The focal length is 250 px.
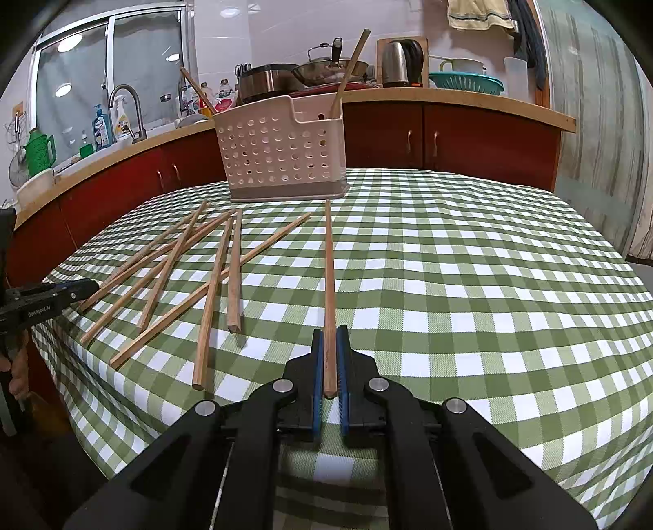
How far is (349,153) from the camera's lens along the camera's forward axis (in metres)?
0.71

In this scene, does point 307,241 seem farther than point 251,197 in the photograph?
No

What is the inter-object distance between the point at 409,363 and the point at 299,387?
6.4cm

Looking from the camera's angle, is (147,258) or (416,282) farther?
(147,258)

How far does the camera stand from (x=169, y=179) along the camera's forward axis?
27.63 inches

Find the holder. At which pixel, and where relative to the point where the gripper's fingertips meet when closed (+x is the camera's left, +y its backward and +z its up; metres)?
(281, 151), offset (0.063, -0.167, 0.199)

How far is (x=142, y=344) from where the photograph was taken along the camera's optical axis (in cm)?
13.4

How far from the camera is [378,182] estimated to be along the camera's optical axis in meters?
0.38

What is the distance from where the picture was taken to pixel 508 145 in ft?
1.42

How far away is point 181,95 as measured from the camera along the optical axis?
94.1cm

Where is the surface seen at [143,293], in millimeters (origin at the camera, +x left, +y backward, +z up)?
(173, -187, -17)

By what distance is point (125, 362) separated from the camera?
0.12m

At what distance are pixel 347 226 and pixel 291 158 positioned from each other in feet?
0.44

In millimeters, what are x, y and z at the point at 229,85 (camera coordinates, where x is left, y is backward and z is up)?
(550, -1015, 1058)

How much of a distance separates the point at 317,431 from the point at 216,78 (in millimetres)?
1594

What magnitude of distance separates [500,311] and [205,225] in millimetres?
329

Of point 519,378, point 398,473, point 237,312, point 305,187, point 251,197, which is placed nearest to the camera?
point 398,473

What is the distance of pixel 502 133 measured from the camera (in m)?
0.43

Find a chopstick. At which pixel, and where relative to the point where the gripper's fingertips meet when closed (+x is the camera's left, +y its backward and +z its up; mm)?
[328, 277], offset (1, -44, 35)
